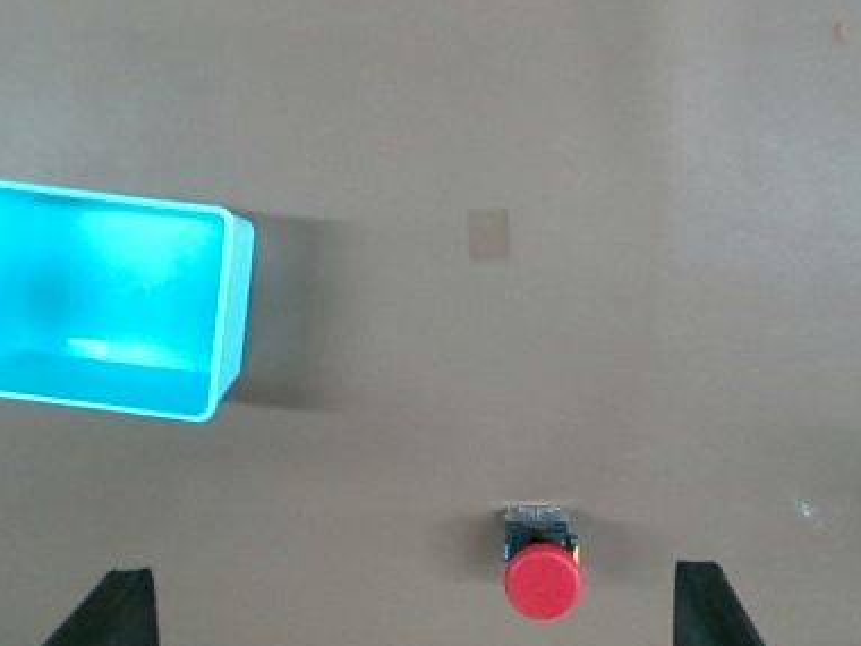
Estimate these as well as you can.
**Not the pixel distance, the real one: how far is the cyan square plastic bin at column 84, row 300 from the red button at column 542, row 574?**
29.9 cm

**Looking at the picture, what's the actual width of the red button at column 542, row 574?**
3.7 cm

**How far is the cyan square plastic bin at column 84, row 300 from me, looking through this camera?**
50.5 cm

**Depth estimate for the red button at column 542, row 574, please.**
43.6 cm

